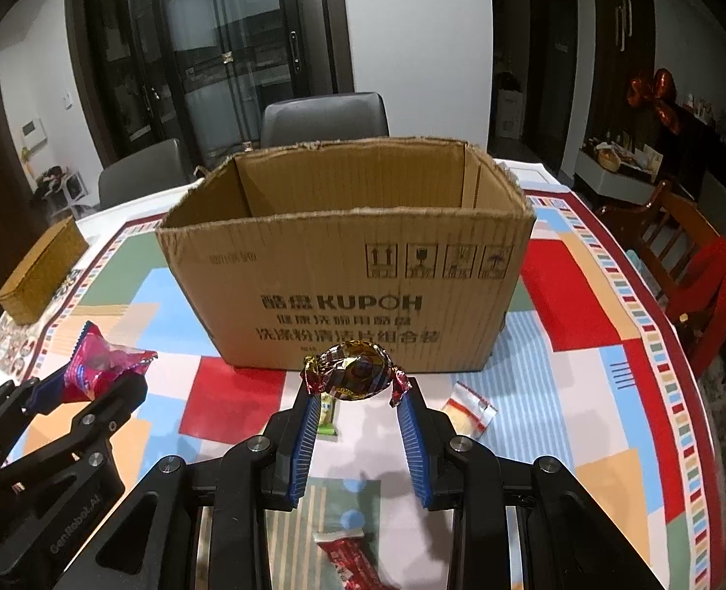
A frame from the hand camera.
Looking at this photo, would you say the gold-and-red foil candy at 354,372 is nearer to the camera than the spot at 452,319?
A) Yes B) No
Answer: A)
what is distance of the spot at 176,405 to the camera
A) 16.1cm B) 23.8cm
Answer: B)
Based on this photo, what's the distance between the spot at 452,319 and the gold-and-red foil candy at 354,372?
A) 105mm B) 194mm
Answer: A)
